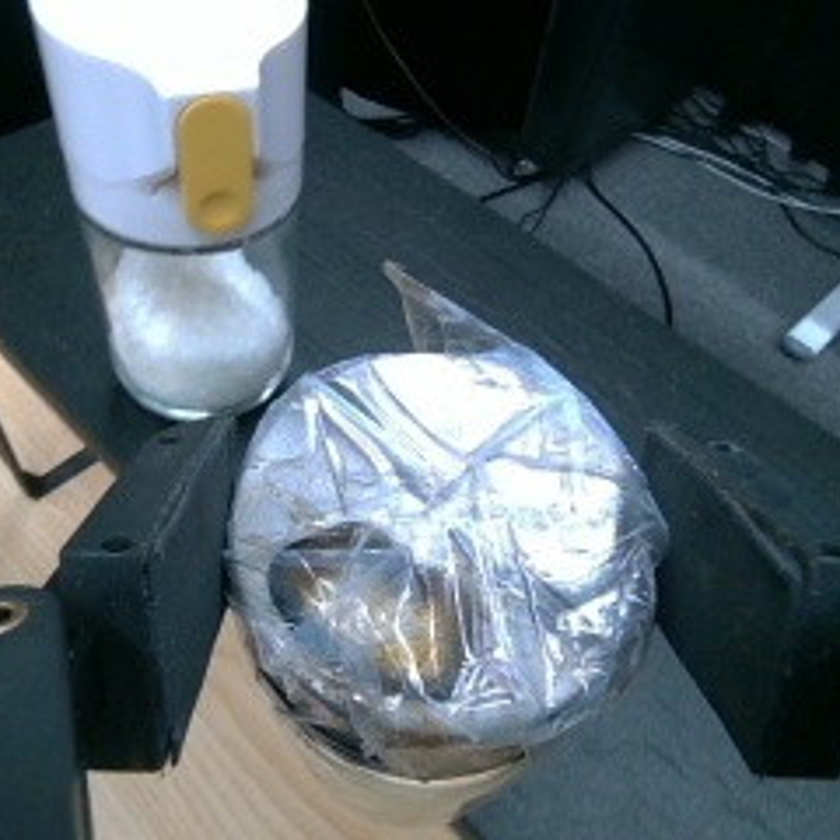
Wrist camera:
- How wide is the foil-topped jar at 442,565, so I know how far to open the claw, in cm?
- about 5.0 cm
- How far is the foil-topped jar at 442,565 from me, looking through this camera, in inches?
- about 3.1 in
